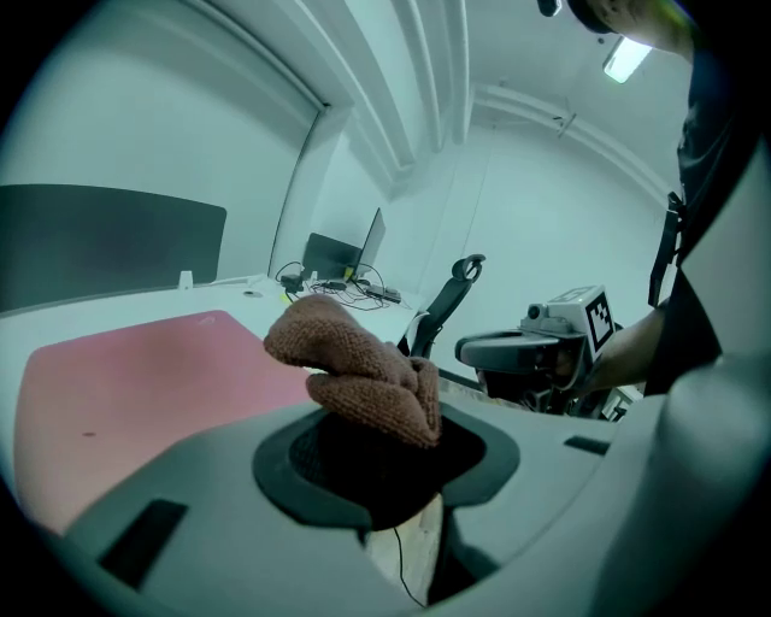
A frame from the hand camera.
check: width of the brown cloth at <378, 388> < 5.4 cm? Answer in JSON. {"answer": true}
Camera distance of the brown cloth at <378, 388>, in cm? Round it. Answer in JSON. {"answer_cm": 6}
